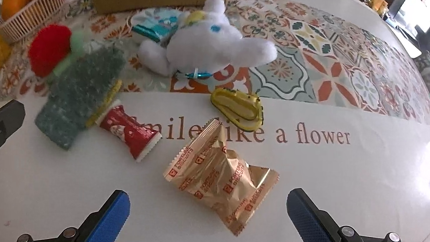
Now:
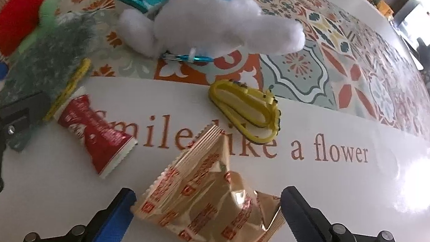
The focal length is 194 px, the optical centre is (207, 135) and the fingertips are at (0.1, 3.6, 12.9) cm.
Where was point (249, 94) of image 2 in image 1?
[239, 97]
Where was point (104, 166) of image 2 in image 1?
[139, 154]
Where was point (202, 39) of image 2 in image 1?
[201, 61]
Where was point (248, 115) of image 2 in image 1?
[240, 113]
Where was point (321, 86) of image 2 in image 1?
[301, 85]
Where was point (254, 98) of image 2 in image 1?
[244, 99]
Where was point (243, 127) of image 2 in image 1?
[237, 121]
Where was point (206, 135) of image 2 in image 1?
[209, 126]
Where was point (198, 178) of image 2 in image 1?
[205, 152]
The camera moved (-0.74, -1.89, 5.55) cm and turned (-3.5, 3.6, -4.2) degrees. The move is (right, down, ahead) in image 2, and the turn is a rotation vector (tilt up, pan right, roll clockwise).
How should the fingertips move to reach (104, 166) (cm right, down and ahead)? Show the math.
Match in image 1: (139, 154)
Lens distortion: too large to triangulate
Depth by eye ≈ 11.2 cm
Right of the camera ≈ -6.8 cm
Down from the camera ≈ 2.1 cm
Offset = (right, down, depth) − fingertips = (-6.8, 2.1, 11.2) − (0.1, 3.6, 12.9) = (-6.9, -1.5, -1.7) cm
Between the fingers? no
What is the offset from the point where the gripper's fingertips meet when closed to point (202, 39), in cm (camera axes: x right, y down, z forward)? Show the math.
Match in image 1: (201, 61)
Lens distortion: too large to triangulate
Depth by eye ≈ 11.7 cm
Right of the camera ≈ -0.3 cm
Down from the camera ≈ -6.3 cm
Offset = (right, down, depth) − fingertips = (-0.3, -6.3, 11.7) − (0.1, 3.6, 12.9) = (-0.4, -9.9, -1.2) cm
Between the fingers? no
